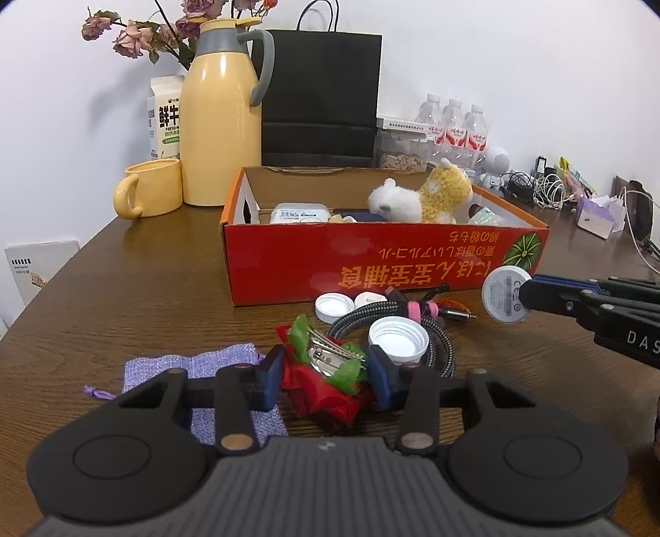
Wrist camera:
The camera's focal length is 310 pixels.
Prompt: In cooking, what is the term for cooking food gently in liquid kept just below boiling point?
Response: Simmering

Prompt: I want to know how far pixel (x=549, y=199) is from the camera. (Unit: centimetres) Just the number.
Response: 69.9

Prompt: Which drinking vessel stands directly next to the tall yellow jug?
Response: A yellow mug

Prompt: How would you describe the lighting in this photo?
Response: Bright and fairly even

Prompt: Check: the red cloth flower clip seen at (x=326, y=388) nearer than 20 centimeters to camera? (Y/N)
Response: Y.

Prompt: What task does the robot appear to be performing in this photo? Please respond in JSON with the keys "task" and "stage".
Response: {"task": "tidying or sorting small items on a table", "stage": "in progress"}

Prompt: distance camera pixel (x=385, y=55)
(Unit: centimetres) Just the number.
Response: 57.8

